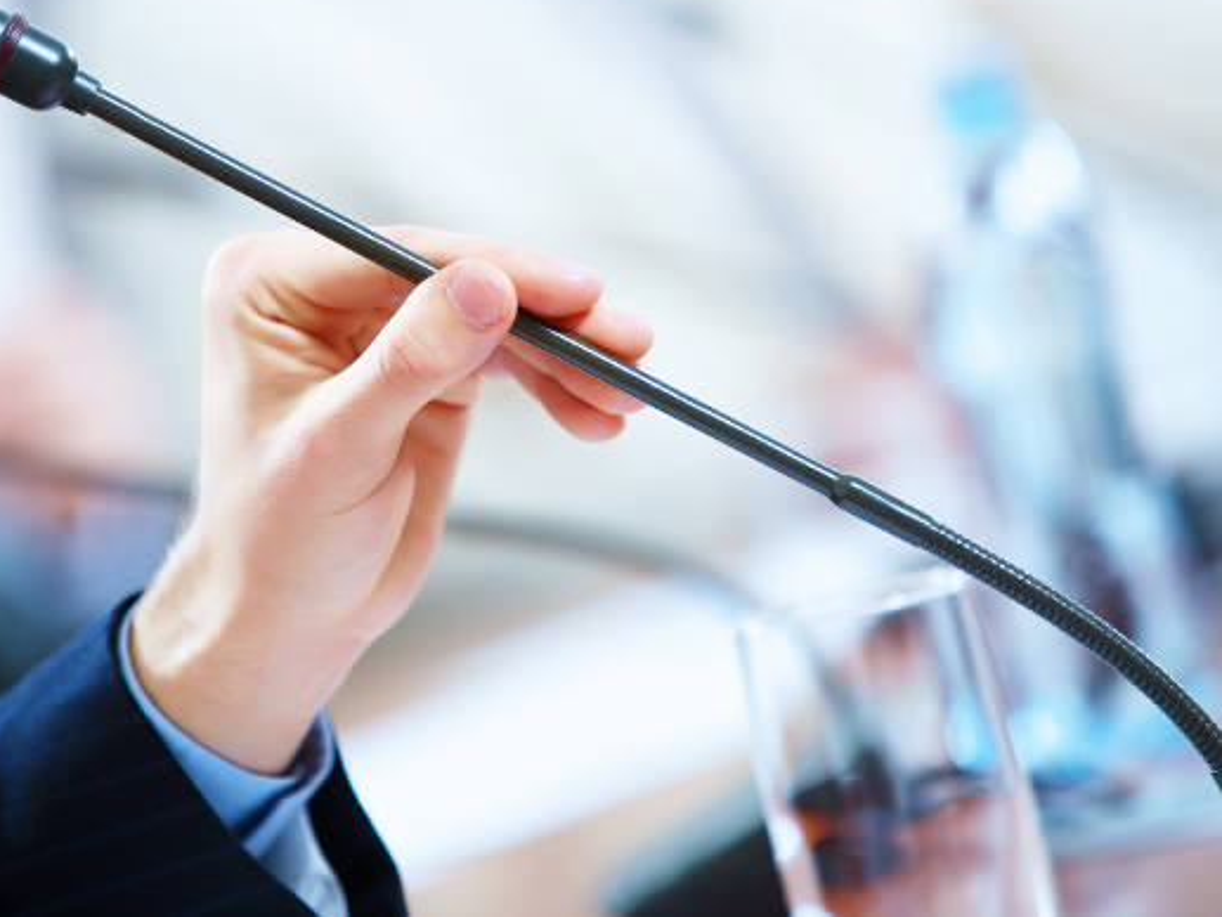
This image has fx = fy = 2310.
Prompt: camera to the shirt cuff at pixel x=232, y=781 distance pls
Measure in centimetres. Return JSON.
Response: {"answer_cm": 61.2}

Prompt: How far does the camera sit from the microphone stem at pixel x=424, y=268 (centimetres)? Return JSON.
Response: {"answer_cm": 51.6}

Prompt: how far away is point x=249, y=641 from the camera in this shot
Measure in centimetres. Return JSON.
Response: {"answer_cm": 59.9}

Prompt: Is point x=421, y=329 less than 84cm from the camera? Return JSON.
Response: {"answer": true}

